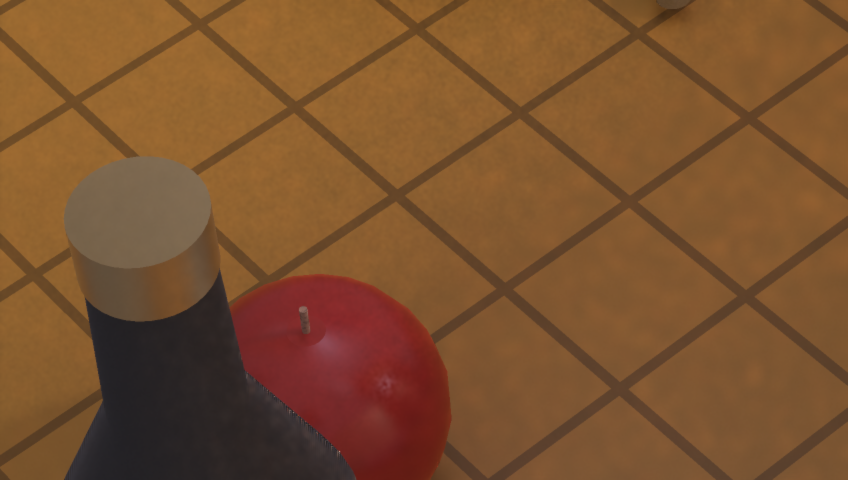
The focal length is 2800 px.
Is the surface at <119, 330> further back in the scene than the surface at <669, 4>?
No.
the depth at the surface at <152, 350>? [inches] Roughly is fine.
23 inches.
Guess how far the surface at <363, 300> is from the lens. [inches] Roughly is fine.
33 inches.
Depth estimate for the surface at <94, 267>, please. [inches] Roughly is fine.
22 inches.
